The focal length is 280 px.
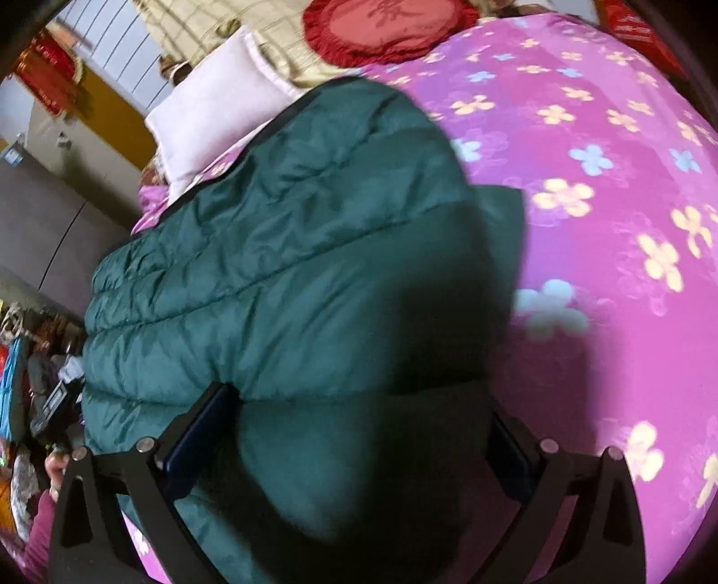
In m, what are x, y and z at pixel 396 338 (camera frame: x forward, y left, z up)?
(0.086, -0.016, -0.010)

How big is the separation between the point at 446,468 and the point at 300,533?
1.98 inches

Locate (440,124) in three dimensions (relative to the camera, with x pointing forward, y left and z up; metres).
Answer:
(0.206, -0.088, 0.172)

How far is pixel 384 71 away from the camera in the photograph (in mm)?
440

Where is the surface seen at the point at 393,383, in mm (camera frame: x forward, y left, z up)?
(83, -15, -24)

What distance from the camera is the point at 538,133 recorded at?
149mm

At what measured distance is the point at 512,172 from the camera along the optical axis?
14.8cm

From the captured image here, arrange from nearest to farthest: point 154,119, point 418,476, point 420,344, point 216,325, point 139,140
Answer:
point 418,476 → point 420,344 → point 216,325 → point 154,119 → point 139,140

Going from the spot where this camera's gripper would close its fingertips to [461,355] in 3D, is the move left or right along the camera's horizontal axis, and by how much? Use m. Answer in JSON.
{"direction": "right", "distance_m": 0.037}

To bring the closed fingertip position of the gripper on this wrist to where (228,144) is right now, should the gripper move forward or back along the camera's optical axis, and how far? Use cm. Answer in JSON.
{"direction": "forward", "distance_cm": 38.3}

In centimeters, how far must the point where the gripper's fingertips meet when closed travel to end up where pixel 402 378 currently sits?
5.1

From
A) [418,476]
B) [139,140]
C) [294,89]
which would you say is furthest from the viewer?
[139,140]

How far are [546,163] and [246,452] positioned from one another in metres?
0.241

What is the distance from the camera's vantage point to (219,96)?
45.5cm

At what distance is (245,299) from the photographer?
0.110 m

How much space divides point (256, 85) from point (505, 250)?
65.0 centimetres

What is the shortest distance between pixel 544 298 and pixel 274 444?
0.441ft

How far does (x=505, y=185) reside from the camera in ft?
0.482

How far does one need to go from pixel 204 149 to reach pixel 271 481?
684 mm

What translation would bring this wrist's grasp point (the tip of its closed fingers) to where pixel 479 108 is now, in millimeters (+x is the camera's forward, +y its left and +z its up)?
(64, -129, 231)

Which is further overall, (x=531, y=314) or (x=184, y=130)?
(x=184, y=130)

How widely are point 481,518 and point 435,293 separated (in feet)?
0.323

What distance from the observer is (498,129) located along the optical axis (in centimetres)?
17.1

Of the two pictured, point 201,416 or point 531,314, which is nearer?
point 201,416

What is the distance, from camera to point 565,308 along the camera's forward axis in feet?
0.335

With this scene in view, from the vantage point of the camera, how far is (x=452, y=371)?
8.4cm
